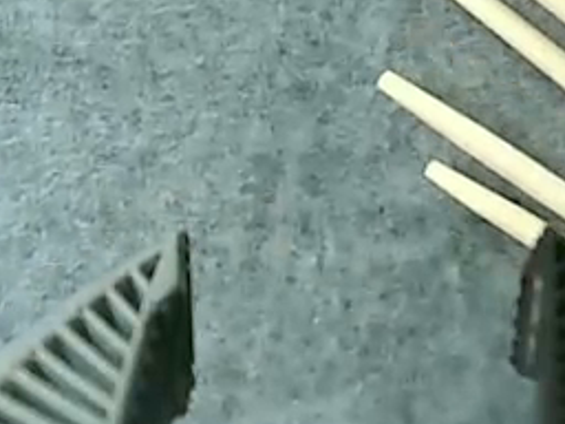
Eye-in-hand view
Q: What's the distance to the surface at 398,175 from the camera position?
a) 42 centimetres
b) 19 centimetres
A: b) 19 centimetres
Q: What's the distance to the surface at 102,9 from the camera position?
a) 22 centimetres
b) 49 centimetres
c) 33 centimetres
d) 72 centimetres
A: a) 22 centimetres
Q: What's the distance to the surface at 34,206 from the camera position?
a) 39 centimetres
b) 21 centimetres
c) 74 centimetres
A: b) 21 centimetres
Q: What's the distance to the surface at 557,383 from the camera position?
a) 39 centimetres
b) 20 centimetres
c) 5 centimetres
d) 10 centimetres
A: d) 10 centimetres
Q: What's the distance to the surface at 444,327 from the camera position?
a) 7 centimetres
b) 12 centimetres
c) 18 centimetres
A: c) 18 centimetres
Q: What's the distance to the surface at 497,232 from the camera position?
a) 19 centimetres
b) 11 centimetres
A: a) 19 centimetres
